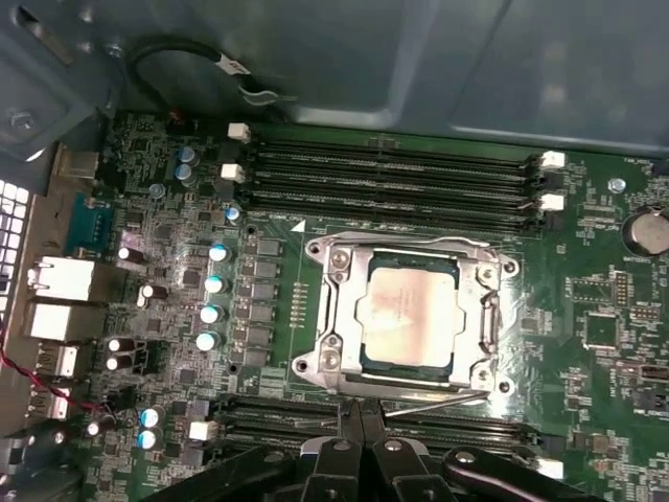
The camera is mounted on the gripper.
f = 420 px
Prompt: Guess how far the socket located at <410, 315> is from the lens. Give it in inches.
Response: 7.4

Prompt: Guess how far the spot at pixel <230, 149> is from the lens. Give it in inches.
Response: 7.6

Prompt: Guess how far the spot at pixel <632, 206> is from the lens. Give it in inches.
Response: 8.0

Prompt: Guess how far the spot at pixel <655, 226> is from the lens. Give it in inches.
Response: 7.7

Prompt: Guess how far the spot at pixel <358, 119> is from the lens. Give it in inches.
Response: 8.2

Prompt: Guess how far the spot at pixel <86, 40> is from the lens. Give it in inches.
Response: 5.9

